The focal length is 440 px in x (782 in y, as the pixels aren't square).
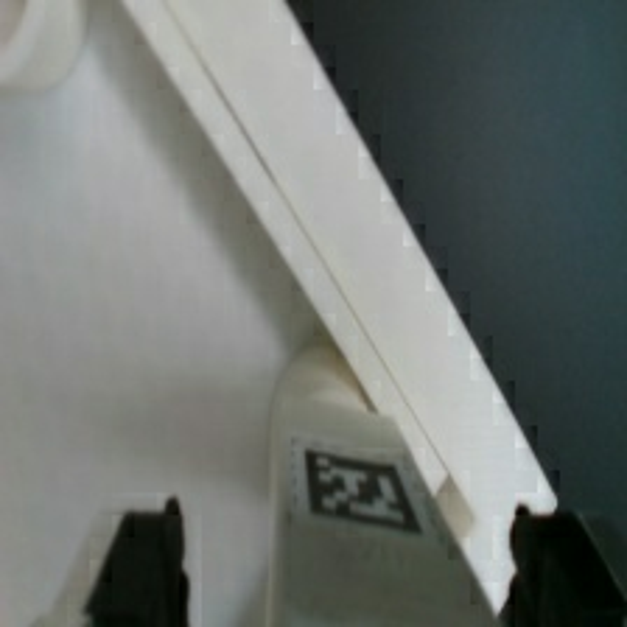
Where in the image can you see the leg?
(359, 494)

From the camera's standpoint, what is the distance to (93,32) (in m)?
0.132

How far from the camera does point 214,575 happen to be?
158mm

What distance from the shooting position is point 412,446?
0.428 ft

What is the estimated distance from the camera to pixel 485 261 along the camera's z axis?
0.516 ft

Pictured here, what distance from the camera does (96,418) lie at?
146 mm

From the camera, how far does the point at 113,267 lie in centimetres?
14.1

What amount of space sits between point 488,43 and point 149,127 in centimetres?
11.1

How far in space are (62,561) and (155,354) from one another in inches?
2.05

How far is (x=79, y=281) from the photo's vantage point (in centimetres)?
14.0

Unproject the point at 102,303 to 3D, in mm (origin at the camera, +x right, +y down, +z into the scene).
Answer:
(-69, -1, 142)

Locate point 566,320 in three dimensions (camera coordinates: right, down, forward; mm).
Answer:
(92, 2, 164)

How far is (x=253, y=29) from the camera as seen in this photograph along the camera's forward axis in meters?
0.109

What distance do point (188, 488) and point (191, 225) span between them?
0.051 m

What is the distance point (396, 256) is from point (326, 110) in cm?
2.9
